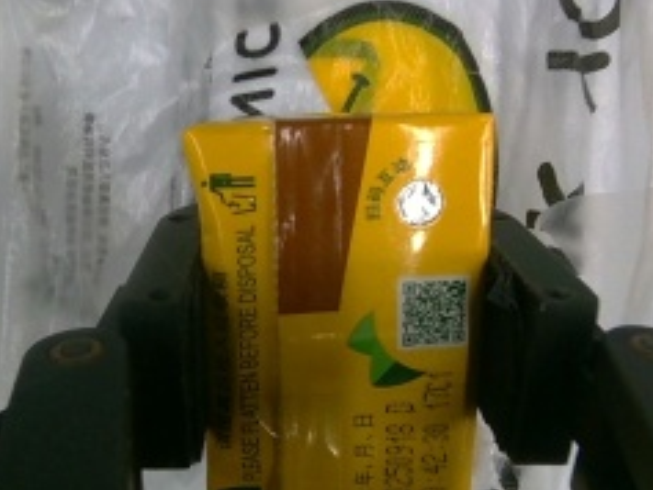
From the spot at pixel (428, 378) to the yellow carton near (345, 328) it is 1.4 cm.
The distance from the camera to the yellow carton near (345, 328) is 8.5 cm.
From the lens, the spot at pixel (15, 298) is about 19.8 cm away.
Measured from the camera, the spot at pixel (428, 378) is 8.8 cm away.
